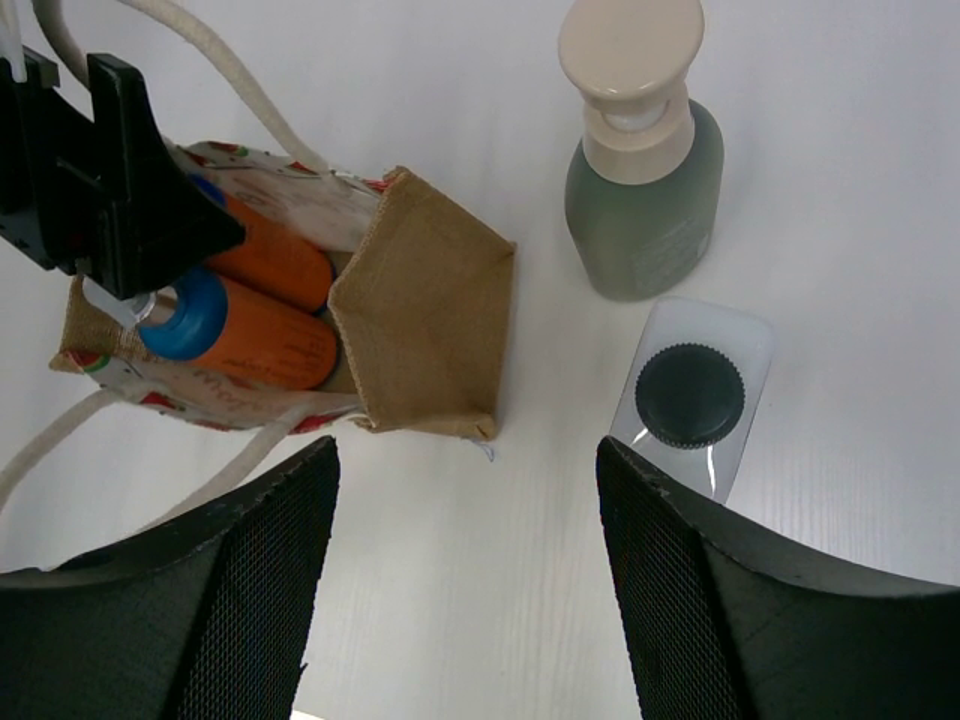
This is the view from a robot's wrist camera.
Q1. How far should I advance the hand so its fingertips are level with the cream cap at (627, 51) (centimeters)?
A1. 12.4

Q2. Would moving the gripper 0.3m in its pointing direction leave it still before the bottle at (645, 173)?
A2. No.

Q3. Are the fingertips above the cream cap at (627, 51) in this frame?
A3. No.

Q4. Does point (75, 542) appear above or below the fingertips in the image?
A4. Below.

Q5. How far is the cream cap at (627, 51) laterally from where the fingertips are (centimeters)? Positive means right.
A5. +5.3

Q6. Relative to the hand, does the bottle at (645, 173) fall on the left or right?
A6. right

